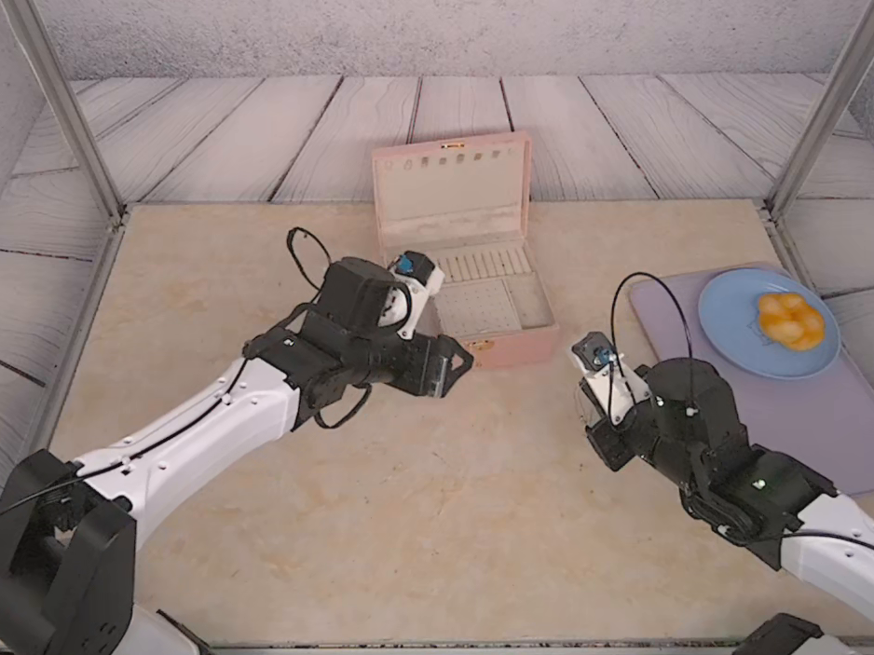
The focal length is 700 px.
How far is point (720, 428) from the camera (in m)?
0.598
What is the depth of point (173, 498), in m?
0.493
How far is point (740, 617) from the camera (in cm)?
80.4
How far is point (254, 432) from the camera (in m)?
0.567
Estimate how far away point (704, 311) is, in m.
1.057
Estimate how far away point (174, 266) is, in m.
1.150
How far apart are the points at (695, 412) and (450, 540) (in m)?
0.394
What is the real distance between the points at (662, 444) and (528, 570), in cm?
28.5
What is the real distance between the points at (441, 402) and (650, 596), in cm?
34.8
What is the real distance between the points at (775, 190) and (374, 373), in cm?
89.2
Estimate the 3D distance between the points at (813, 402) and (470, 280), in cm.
50.4
